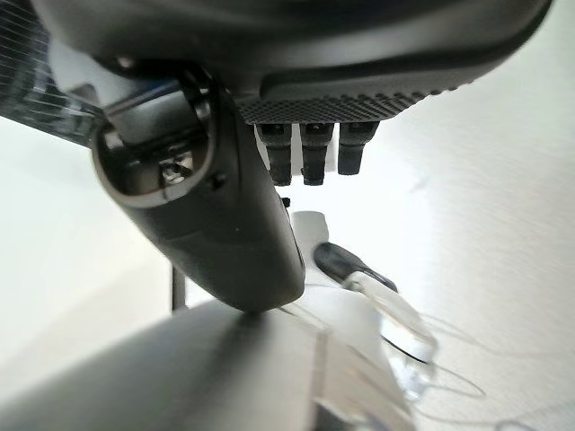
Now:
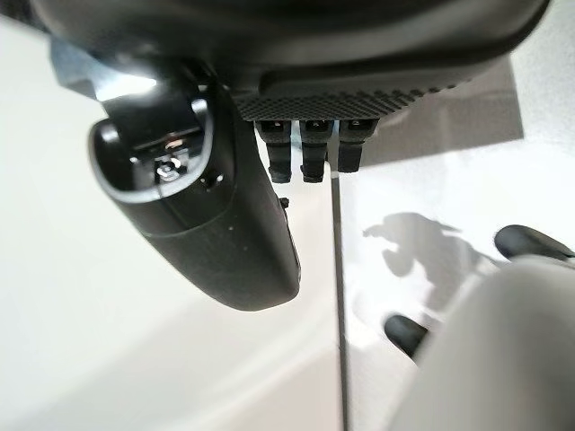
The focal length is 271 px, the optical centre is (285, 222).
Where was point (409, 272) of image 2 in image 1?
hidden
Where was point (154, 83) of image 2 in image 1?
moved
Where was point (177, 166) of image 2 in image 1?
moved
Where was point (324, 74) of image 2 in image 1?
on the gripper
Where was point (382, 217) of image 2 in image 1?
hidden
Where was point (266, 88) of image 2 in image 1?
on the gripper
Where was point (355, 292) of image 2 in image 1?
hidden
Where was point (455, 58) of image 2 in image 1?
on the gripper
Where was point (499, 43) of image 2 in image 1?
on the gripper
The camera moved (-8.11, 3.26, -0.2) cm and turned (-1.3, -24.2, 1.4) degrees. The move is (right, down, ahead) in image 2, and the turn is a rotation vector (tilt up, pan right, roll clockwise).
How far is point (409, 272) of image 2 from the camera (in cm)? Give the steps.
Same point in image 1: hidden, so can't triangulate
Estimated depth: about 71.4 cm
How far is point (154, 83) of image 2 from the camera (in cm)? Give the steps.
Same point in image 1: it moved, so can't triangulate
Estimated depth: about 4.7 cm
